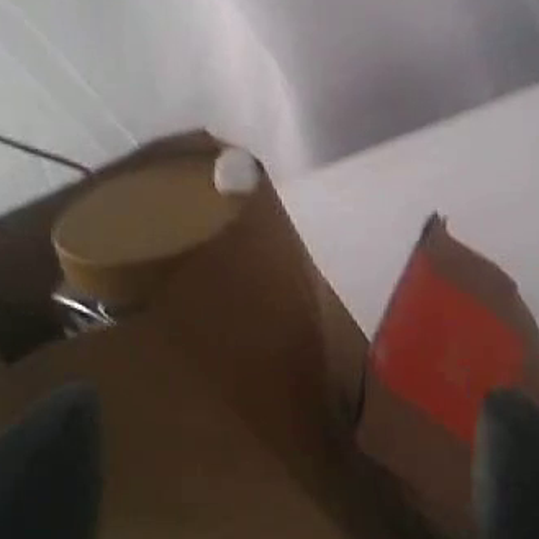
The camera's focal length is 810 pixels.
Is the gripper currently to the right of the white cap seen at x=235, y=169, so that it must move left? Yep.
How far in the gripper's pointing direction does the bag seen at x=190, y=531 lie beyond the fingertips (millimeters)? 201
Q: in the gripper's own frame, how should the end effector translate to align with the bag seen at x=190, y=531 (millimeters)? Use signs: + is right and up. [-43, -186]
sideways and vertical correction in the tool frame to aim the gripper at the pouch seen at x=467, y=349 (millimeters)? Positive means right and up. [90, -117]
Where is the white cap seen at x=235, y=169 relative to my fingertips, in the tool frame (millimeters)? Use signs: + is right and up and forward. [-20, -22, 231]
